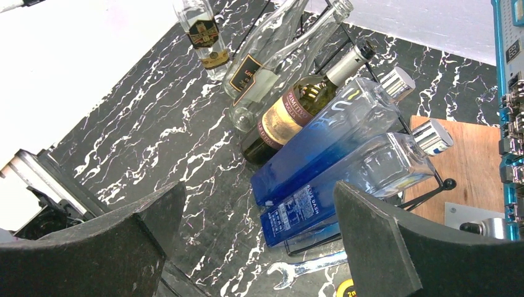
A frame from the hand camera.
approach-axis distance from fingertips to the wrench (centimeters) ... 5.7
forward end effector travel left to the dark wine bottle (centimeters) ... 25.0
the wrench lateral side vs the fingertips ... right
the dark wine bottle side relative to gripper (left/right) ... right
